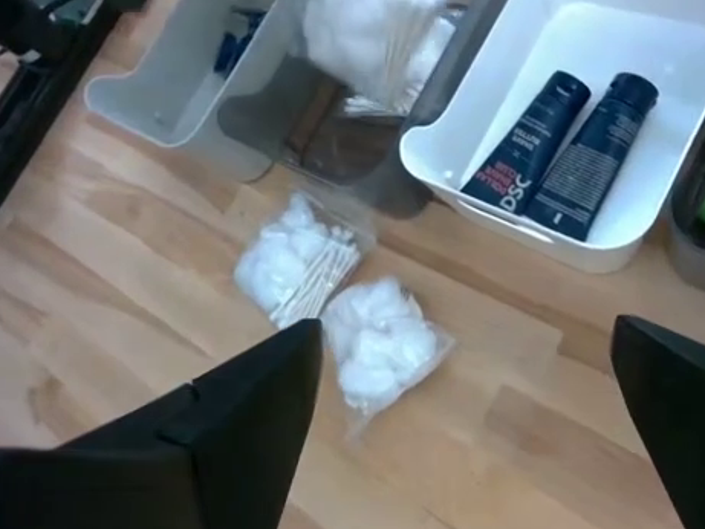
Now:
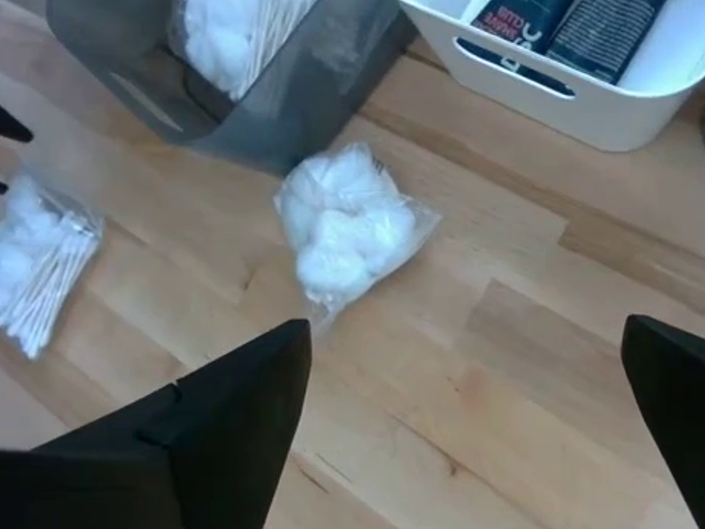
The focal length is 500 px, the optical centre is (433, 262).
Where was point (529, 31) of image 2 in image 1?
[521, 180]
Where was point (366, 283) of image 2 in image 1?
[396, 392]
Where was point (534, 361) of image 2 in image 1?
[542, 455]
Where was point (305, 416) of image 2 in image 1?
[347, 509]
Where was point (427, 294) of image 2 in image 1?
[449, 398]
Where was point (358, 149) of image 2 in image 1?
[389, 281]
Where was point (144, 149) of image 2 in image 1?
[213, 278]
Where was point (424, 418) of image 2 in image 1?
[450, 509]
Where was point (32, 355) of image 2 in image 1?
hidden
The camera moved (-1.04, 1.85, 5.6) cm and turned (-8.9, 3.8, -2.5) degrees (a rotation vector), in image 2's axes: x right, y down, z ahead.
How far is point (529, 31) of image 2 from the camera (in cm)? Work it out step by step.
Same point in image 1: (521, 180)
Lens distortion: small
With the camera's turn undone = (521, 180) rotated by (8.9, -3.8, 2.5) degrees = (495, 102)
Parallax in y = 102 - 31 = 71 px
Pixels from centre = 102 - 262 = -160 px
Depth = (focal length * move down - pixels from centre * move ahead) / parallax = (500 * 1.85 - (-160) * 5.6) / 71 = (925 - (-896)) / 71 = 1821 / 71 = 25.6 cm
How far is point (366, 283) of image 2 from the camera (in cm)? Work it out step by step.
Same point in image 1: (396, 392)
Lens distortion: small
With the camera's turn undone = (396, 392) rotated by (8.9, -3.8, 2.5) degrees = (360, 310)
Parallax in y = 310 - 283 = 27 px
Pixels from centre = 310 - 262 = 48 px
Depth = (focal length * move down - pixels from centre * move ahead) / parallax = (500 * 1.85 - 48 * 5.6) / 27 = (925 - 268.8) / 27 = 656.2 / 27 = 24.3 cm
